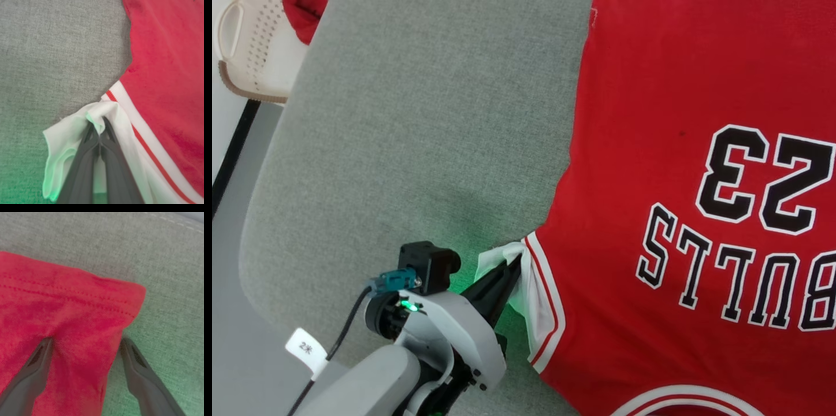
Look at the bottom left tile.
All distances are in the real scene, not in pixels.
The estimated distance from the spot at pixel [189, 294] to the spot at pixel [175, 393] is 6.2 cm.
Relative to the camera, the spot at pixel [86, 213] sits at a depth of 11.7 cm.
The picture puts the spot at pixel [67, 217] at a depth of 11.6 cm.
